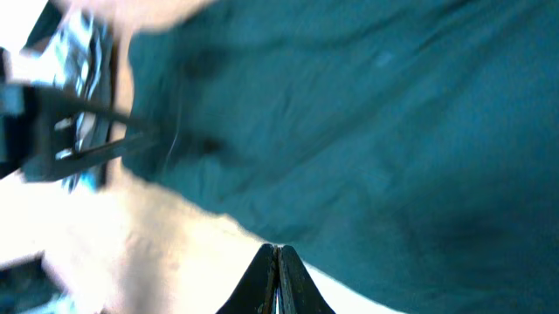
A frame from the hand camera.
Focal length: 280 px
Input: how to center the jaws on the dark fabric at (362, 112)? left or right, up or down, how much
Answer in a sentence.
Output: The horizontal and vertical correction to target the dark fabric at (362, 112) is 7.1 centimeters right and 0.5 centimeters up.
Input: Along the gripper's pointing direction, how far is the fingertip plane from the dark fabric at (362, 112)? Answer in a sentence.
Output: The dark fabric at (362, 112) lies ahead of the gripper tips, along the gripper axis, by 16.4 centimeters.
